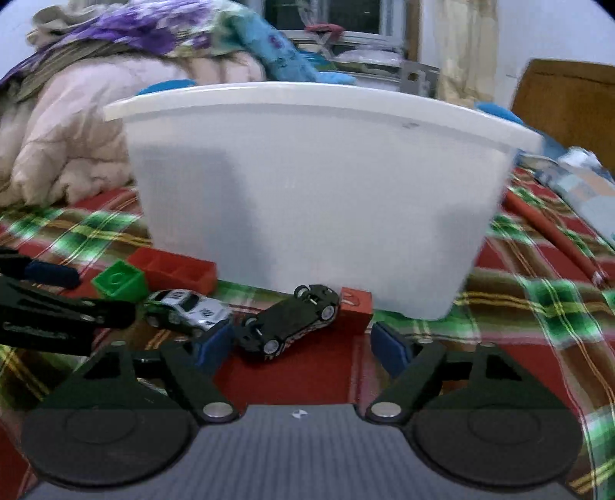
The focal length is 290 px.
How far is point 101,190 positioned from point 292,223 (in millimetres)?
382

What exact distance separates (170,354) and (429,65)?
2.19 meters

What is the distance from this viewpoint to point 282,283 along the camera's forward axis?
19.1 cm

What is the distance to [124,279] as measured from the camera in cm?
17.4

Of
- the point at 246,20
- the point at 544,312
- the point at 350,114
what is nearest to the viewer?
the point at 350,114

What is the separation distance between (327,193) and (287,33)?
2741 millimetres

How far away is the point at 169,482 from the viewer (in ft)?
0.11

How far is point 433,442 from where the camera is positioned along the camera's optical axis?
4.3 cm

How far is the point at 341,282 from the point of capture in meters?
0.18

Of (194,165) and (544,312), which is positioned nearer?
(194,165)

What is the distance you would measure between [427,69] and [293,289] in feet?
6.76

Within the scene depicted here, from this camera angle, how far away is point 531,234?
301 mm

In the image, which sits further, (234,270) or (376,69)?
(376,69)

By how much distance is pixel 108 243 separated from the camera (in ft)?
0.79

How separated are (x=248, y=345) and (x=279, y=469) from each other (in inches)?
4.23

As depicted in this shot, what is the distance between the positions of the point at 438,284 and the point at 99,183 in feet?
1.54

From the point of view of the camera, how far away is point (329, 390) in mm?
138

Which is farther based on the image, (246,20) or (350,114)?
(246,20)

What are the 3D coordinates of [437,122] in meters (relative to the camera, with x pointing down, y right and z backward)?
(-0.060, 0.059, -0.107)

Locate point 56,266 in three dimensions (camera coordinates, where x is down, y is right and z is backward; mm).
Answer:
(7, -200, -168)

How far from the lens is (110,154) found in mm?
349

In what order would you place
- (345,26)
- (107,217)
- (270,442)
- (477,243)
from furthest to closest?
(345,26) → (107,217) → (477,243) → (270,442)

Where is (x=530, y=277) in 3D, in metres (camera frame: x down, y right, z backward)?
(0.020, 0.232, -0.225)
